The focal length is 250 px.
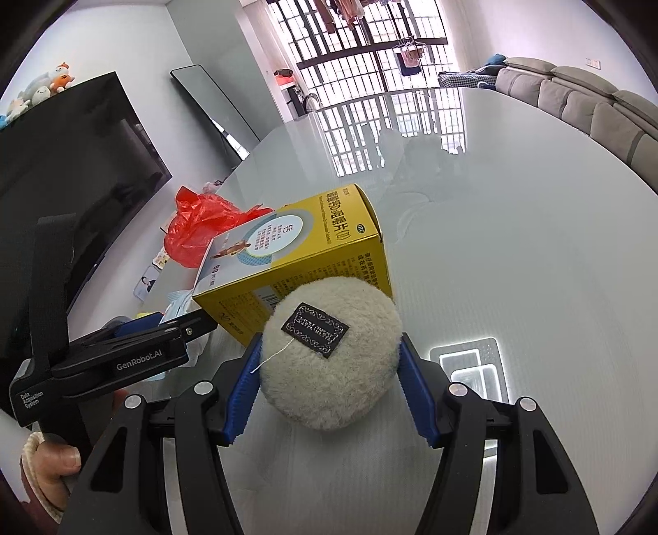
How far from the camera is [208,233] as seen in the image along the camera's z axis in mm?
212

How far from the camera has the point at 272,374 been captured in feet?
0.317

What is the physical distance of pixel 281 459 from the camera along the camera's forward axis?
0.118 metres

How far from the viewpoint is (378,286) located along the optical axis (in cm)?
14.0

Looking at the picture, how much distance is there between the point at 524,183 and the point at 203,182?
1.823 metres

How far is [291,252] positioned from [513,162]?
31.4cm

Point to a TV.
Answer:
(74, 165)

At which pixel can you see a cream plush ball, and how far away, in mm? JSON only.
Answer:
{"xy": [329, 354], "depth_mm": 94}

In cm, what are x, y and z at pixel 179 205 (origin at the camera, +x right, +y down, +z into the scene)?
(-15.4, -7.8, 21.9)

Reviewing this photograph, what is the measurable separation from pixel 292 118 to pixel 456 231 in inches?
110.30

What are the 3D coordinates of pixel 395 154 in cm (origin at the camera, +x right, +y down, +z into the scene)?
(9.6, -18.4, 32.8)

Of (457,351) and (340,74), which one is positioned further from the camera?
(340,74)

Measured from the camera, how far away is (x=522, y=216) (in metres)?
0.178

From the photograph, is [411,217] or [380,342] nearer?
[380,342]

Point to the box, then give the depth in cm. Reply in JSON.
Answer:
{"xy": [296, 264], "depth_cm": 12.4}

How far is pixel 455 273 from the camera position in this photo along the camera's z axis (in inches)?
6.55

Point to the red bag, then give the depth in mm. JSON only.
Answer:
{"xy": [202, 231], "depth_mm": 211}

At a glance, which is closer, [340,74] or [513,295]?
[513,295]

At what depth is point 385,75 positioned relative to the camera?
268.6 cm

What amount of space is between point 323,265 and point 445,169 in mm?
239

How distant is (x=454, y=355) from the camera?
0.129 meters
